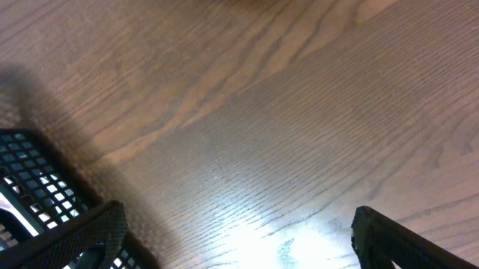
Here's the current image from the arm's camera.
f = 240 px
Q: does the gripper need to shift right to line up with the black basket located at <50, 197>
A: no
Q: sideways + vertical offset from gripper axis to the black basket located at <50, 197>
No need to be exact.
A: Left 20 cm / down 10 cm.
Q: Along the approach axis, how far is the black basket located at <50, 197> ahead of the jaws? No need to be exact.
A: Approx. 13 cm.
